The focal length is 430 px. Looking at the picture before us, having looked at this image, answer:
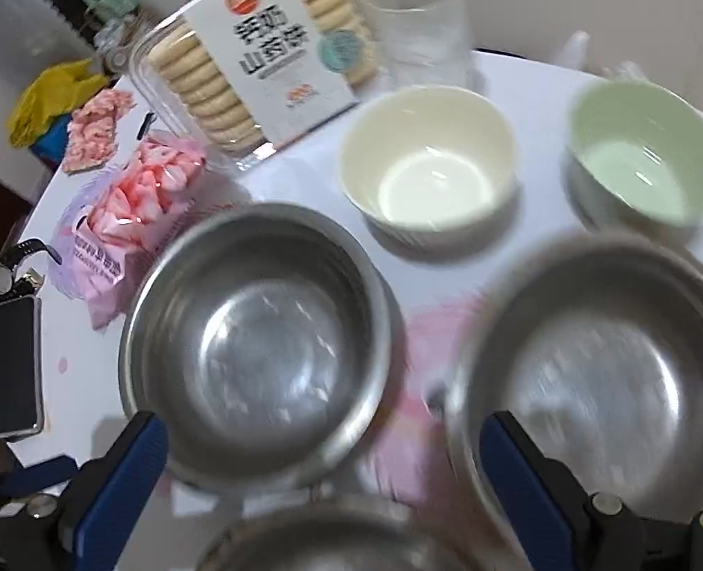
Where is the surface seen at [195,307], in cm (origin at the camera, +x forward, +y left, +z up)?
(29.2, 11.2, -1.5)

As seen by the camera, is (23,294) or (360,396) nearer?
(360,396)

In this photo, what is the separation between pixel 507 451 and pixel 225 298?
0.242 metres

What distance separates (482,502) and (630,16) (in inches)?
36.82

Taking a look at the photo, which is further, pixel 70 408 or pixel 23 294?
pixel 23 294

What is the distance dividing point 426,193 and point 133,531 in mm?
330

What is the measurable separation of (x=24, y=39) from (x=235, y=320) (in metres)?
1.610

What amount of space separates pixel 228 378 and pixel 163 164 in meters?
0.162

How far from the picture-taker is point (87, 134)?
423mm

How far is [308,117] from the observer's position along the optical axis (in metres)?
0.333

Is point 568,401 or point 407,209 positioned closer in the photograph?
point 568,401

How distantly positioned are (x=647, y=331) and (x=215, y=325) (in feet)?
0.951

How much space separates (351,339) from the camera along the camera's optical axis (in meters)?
0.254

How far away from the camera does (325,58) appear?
0.306 meters

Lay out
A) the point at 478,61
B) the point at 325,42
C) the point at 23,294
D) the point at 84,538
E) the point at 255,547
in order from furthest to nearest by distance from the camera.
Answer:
the point at 23,294, the point at 478,61, the point at 325,42, the point at 255,547, the point at 84,538

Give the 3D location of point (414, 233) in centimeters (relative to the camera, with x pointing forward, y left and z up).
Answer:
(24.4, -3.6, 3.0)

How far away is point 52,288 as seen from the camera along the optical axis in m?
0.378

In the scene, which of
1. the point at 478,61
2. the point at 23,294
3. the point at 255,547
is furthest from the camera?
the point at 23,294

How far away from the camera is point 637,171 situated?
255mm

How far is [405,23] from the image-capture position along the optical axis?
0.755 feet

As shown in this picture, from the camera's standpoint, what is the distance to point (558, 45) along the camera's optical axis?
76.4cm

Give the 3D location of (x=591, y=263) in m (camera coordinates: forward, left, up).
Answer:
(0.205, -0.131, 0.013)

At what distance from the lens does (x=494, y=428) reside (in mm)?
103
